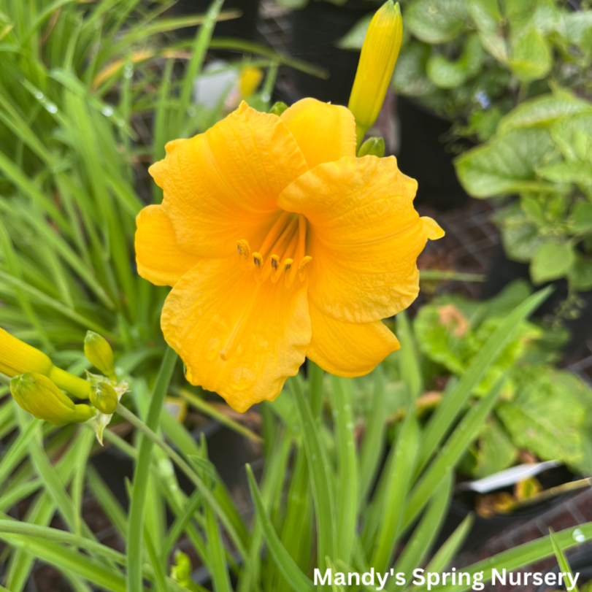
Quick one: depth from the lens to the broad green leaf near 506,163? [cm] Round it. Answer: 36 centimeters.
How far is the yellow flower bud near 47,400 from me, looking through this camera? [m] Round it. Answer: 0.17 meters.
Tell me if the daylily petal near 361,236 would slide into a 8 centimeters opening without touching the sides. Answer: Yep.
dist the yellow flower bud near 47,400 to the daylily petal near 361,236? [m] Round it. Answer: 0.08 meters.
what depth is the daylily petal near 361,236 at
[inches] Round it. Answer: 7 inches.
